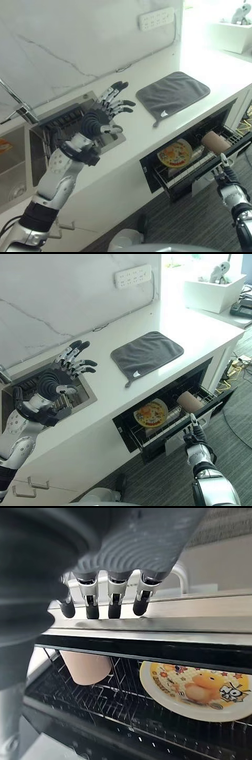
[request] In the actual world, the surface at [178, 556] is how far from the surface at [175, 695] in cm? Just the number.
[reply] 29.3
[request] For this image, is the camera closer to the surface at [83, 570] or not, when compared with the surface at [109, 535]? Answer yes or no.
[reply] No
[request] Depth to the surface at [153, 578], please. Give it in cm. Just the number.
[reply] 12.0
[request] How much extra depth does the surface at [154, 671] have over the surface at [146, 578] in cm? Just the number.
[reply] 21.3
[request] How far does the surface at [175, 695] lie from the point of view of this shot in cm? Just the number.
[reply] 33.4
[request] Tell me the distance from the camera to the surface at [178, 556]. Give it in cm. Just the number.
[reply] 10.0
